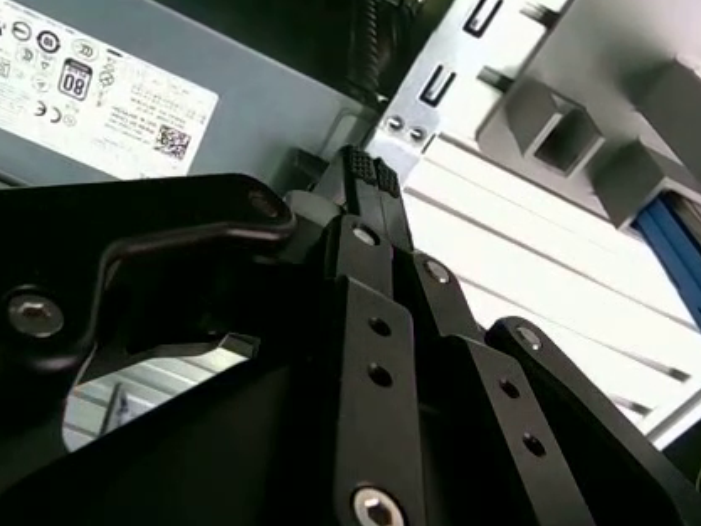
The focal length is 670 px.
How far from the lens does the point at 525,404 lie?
0.315 feet

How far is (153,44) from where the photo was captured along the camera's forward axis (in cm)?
19.0

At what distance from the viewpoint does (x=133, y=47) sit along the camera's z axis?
191 millimetres

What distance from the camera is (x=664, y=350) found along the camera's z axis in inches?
18.40

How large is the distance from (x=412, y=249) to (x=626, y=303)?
1.150 feet

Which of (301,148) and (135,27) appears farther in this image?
(301,148)

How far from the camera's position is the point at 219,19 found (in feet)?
0.645

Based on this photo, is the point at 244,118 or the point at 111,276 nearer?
the point at 111,276

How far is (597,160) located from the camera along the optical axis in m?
0.380

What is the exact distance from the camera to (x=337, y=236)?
0.119 m

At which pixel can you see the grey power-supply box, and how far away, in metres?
(120, 21), 0.187 metres

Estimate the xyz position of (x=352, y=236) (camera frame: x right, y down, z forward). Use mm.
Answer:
(0, -5, 121)

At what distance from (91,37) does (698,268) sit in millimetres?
269

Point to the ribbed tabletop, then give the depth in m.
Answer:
[521, 263], 0.427 m

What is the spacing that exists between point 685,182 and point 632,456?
0.288 metres

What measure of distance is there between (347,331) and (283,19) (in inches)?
6.53

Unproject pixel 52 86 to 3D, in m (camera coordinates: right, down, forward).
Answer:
(-0.092, -0.054, 0.198)

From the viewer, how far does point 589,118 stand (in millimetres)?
342

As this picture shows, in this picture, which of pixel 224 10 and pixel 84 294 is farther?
pixel 224 10

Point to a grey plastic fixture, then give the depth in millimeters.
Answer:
[690,21], 333 millimeters
